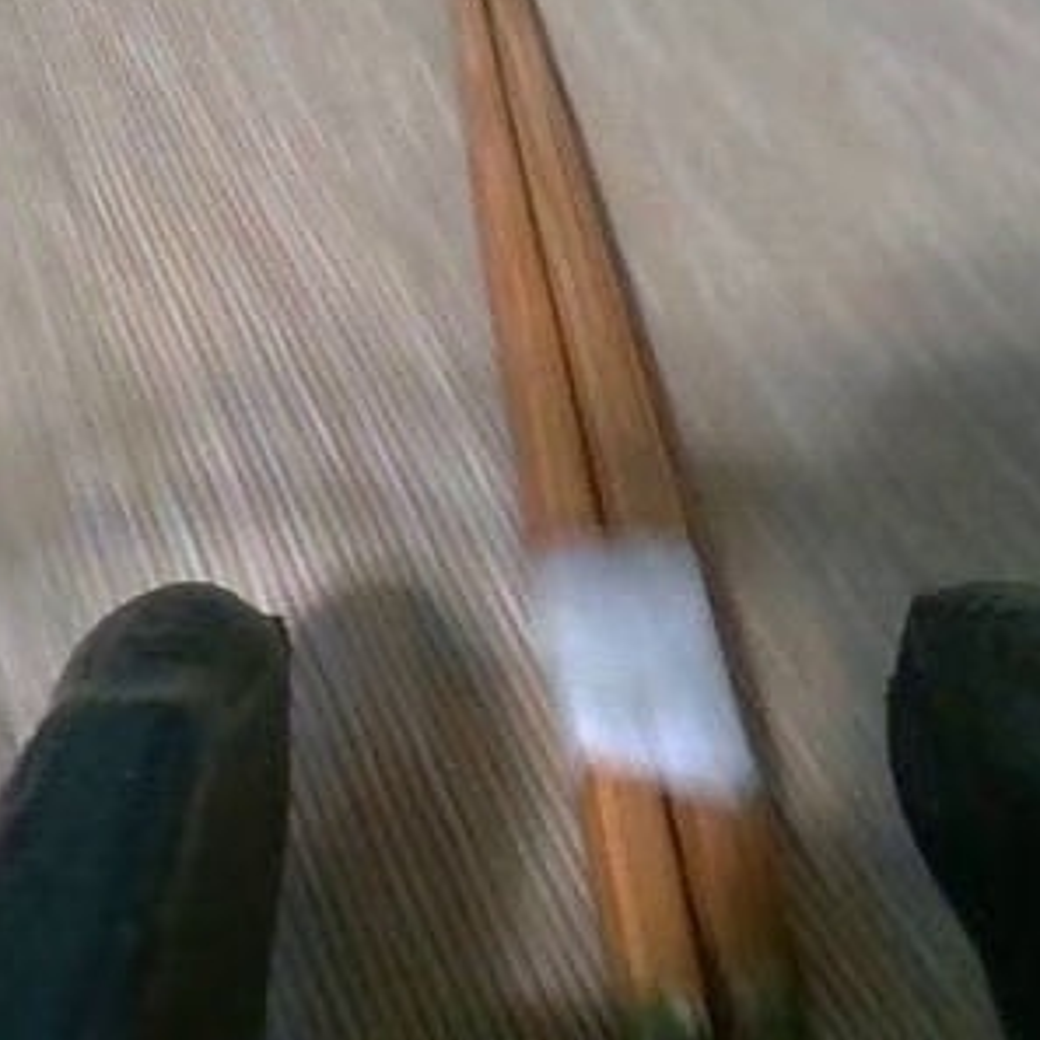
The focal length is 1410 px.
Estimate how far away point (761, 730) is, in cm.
11.2
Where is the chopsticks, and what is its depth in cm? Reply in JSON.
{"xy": [604, 618], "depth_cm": 11.5}
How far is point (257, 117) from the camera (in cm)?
16.6
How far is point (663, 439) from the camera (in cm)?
12.8
